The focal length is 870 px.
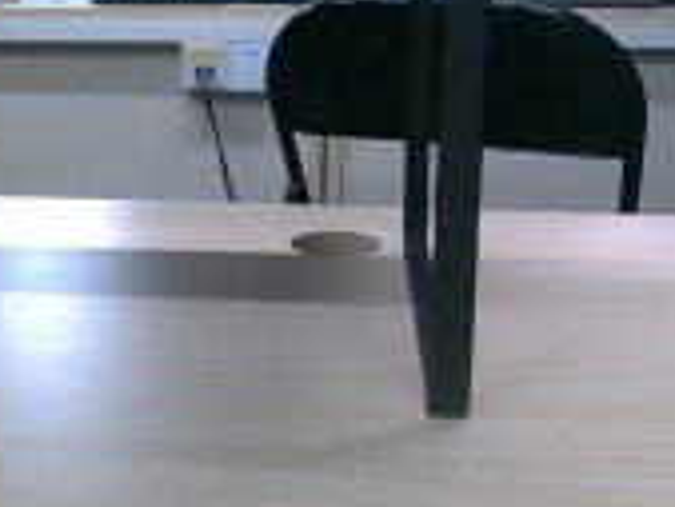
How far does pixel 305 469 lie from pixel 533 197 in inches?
51.71

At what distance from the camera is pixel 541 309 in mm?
313

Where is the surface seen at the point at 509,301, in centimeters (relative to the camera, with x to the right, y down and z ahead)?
(6.1, 1.7, 32.0)

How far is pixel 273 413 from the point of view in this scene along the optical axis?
235 mm

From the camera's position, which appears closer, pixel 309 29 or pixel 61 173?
pixel 309 29

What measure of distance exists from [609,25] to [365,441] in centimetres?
138.2

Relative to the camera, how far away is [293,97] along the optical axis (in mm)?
1004

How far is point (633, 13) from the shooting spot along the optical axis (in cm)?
147.1

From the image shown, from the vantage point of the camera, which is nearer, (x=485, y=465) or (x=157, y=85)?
(x=485, y=465)

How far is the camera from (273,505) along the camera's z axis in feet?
0.632

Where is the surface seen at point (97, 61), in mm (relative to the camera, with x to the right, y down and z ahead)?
(-453, -361, 1610)

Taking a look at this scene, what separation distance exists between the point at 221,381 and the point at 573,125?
0.739 metres

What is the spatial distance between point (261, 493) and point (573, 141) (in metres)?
0.794

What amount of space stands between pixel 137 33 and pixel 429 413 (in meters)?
1.491

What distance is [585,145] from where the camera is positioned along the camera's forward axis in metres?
0.925

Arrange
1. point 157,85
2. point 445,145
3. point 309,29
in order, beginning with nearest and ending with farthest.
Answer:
point 445,145
point 309,29
point 157,85

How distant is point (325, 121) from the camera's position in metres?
1.006

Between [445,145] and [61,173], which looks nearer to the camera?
[445,145]

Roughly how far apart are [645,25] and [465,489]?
1401 millimetres

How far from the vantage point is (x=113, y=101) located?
5.343ft

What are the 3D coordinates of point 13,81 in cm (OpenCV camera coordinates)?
(-62.0, -32.9, 162.2)

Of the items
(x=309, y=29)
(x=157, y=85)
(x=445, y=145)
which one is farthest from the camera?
(x=157, y=85)

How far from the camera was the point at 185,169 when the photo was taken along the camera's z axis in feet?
5.437
